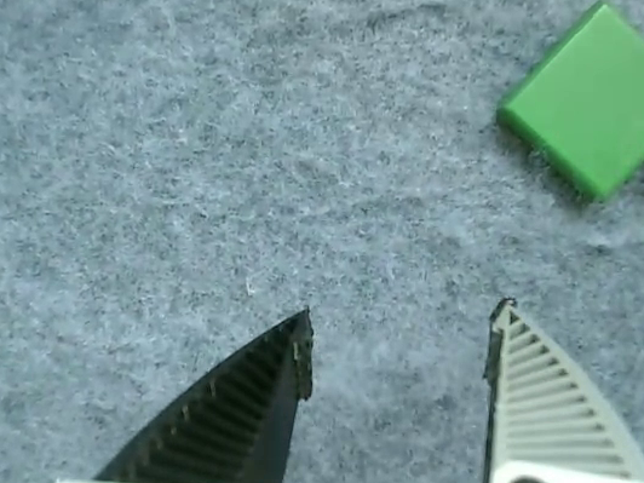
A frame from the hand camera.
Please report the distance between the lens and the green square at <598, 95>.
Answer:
13.0 centimeters
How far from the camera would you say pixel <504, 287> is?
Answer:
14.6 centimeters
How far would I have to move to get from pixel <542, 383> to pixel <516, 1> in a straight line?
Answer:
9.6 centimeters
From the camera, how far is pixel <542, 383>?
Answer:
9.7 centimeters
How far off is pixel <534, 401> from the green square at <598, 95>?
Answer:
7.9 centimeters
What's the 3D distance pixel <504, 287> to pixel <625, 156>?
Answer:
4.4 centimeters
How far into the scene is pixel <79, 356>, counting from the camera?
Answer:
15.8 centimeters
